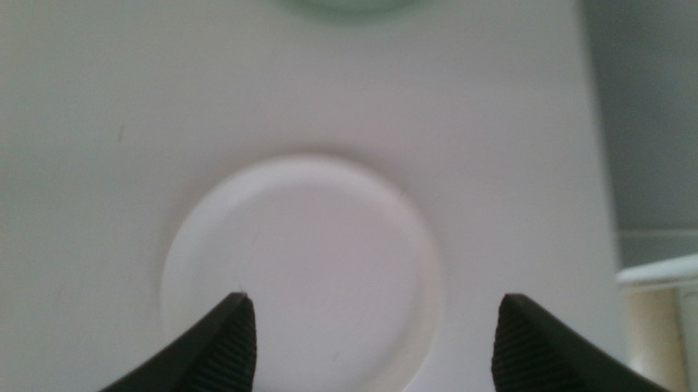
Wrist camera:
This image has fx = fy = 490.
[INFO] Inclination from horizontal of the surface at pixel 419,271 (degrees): 3 deg
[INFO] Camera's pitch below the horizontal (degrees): 73 deg
